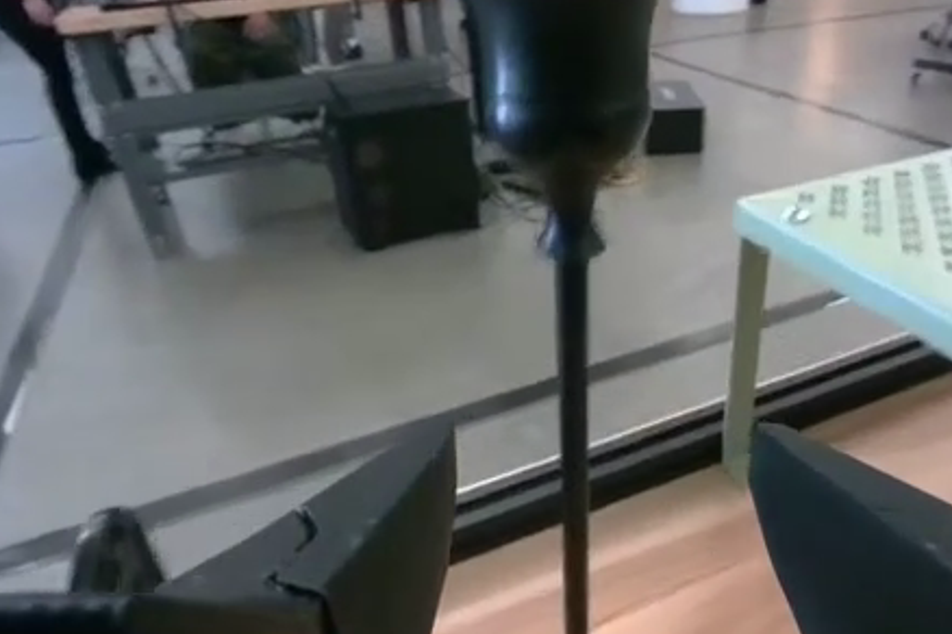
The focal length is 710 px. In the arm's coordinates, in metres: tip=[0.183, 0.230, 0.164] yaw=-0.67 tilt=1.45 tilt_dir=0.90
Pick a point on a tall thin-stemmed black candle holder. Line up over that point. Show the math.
Tall thin-stemmed black candle holder: pixel (570, 259)
Going straight down, the gripper lands at: (605, 575)
Offset right in the image ≈ -0.006 m
Offset up in the image ≈ 0.017 m
Image right, in the arm's axes = (cos(yaw), sin(yaw)) = (cos(-0.67), sin(-0.67)) = (0.784, -0.621)
Image up, in the arm's axes = (-sin(yaw), cos(yaw)) = (0.621, 0.784)
Move = offset right × image right + offset up × image up = -0.006 × (0.784, -0.621) + 0.017 × (0.621, 0.784) = (0.006, 0.017) m
Goal = tip + move = (0.183, 0.230) + (0.006, 0.017) = (0.189, 0.247) m
Length of the move = √(0.006² + 0.017²) = 0.018 m
Lined up to begin with (within 0.02 m)? 0.018 < 0.02, so yes
